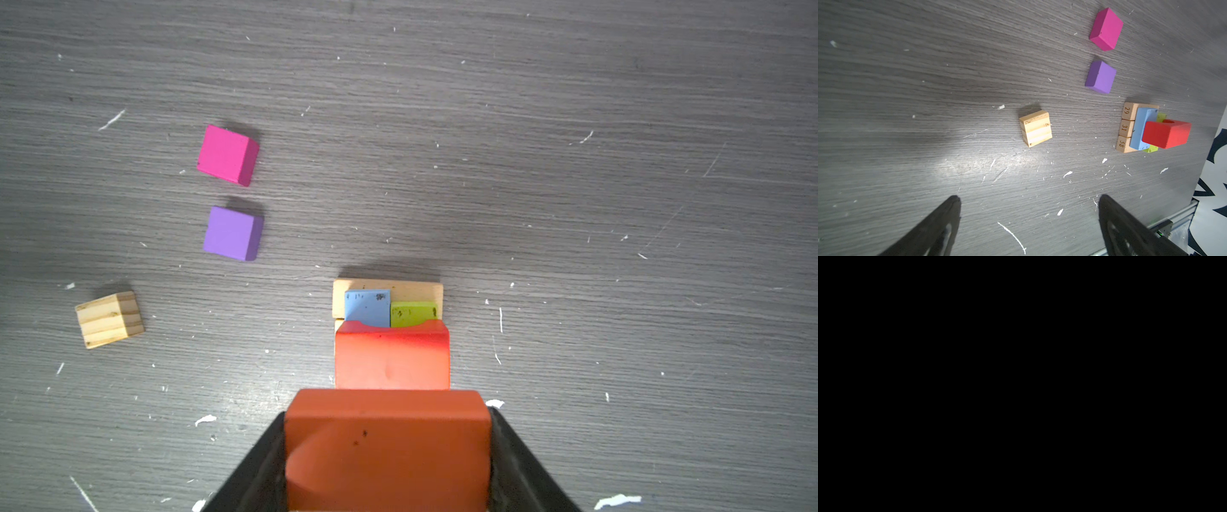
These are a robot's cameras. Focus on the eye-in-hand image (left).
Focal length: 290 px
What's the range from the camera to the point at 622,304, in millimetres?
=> 206mm.
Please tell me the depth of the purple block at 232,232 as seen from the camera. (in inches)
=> 7.6in.
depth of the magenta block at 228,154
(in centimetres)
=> 19.2cm.
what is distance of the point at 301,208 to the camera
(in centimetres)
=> 20.7cm.
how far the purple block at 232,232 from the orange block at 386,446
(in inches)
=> 6.6in.
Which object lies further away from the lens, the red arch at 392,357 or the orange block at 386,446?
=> The red arch.
